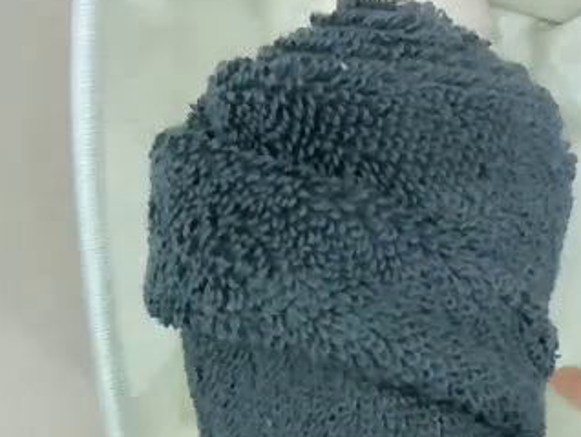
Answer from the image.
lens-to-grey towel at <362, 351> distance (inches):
4
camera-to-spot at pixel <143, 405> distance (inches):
9
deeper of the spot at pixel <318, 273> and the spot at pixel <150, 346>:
spot at pixel <150, 346>
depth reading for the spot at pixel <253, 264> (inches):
4
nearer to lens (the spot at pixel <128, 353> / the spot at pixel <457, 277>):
spot at pixel <457, 277>
